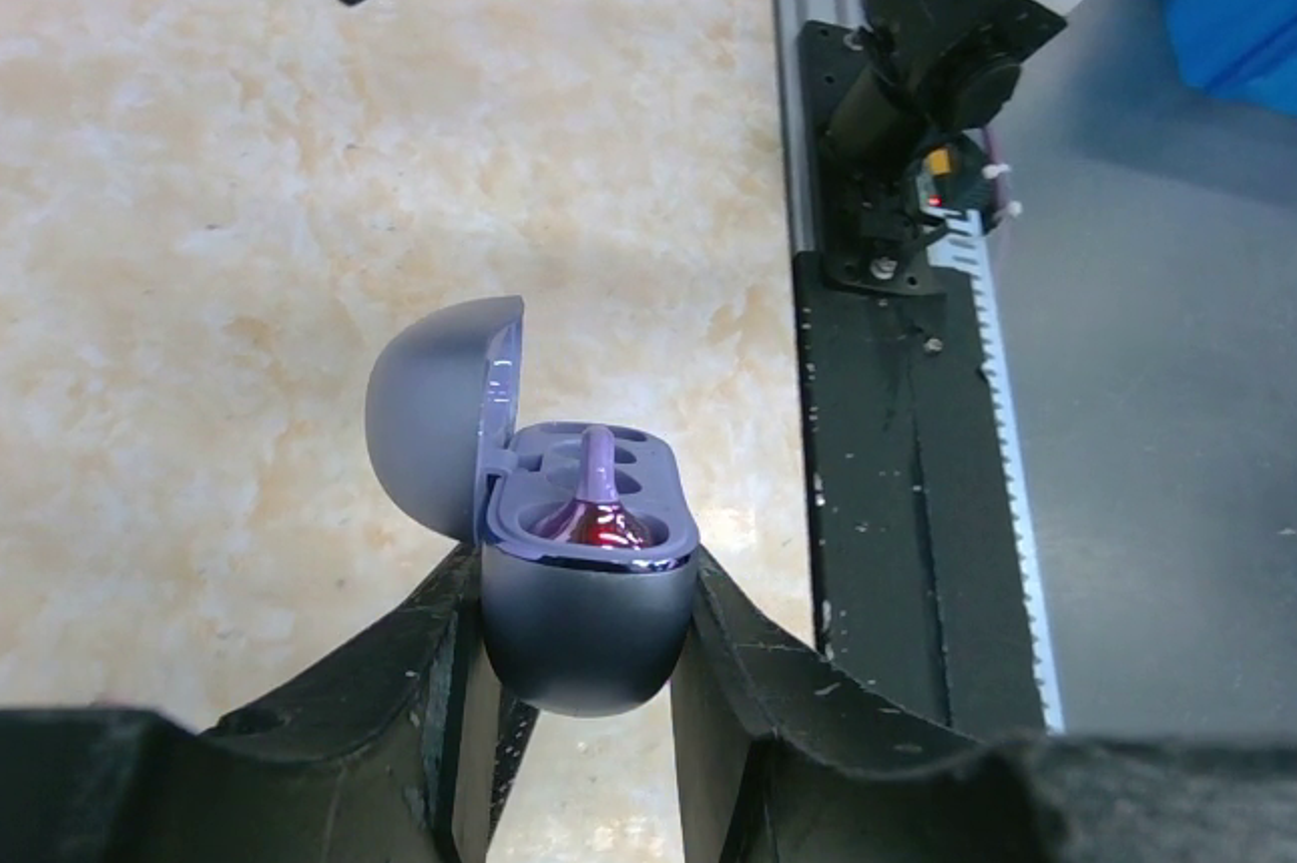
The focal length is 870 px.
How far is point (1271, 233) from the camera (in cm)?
61.6
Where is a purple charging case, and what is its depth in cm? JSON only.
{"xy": [583, 603], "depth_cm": 9.9}
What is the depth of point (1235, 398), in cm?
54.6
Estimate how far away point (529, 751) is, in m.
0.363
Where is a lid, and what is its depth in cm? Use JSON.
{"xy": [446, 370], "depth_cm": 10.3}
